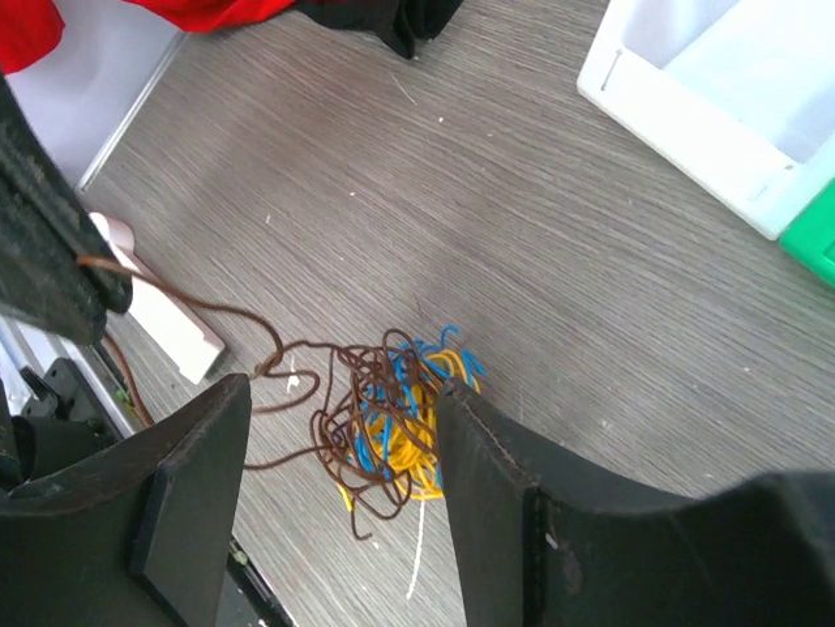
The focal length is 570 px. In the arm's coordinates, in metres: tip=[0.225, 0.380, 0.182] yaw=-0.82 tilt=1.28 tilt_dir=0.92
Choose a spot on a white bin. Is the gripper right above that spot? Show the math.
White bin: pixel (758, 85)
Where the gripper would land: (505, 455)
Gap right in the picture ≈ 0.143 m
Gap up in the picture ≈ 0.165 m
Picture right, in the arm's axes = (cos(yaw), sin(yaw)) = (cos(-0.82), sin(-0.82)) = (0.682, -0.731)
Picture up, in the arm's axes = (-sin(yaw), cos(yaw)) = (0.731, 0.682)
Move = gap right × picture right + gap up × picture up = 0.143 × (0.682, -0.731) + 0.165 × (0.731, 0.682) = (0.218, 0.008) m
Goal = tip + move = (0.225, 0.380) + (0.218, 0.008) = (0.443, 0.388) m
Distance to move = √(0.218² + 0.008²) = 0.218 m
Lined up (within 0.02 m)? 0.218 ≥ 0.02, so no
